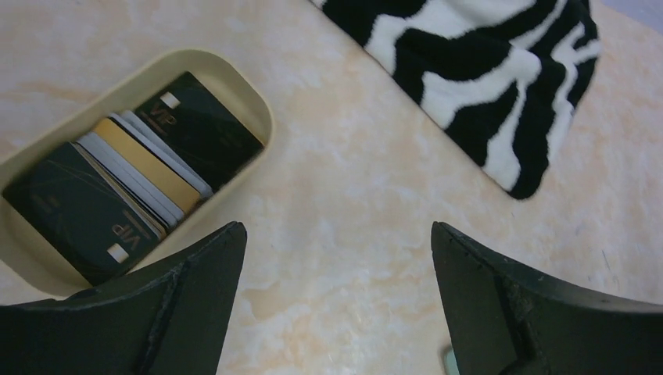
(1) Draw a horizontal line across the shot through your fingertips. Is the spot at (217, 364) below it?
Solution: yes
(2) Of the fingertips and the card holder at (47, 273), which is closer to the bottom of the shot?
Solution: the card holder at (47, 273)
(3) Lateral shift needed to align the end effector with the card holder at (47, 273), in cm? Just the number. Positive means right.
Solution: -18.6
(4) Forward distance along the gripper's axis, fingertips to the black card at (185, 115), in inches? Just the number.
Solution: 5.1
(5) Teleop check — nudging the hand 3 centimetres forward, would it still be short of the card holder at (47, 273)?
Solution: no
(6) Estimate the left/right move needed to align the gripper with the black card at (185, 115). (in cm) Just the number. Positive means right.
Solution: -11.8
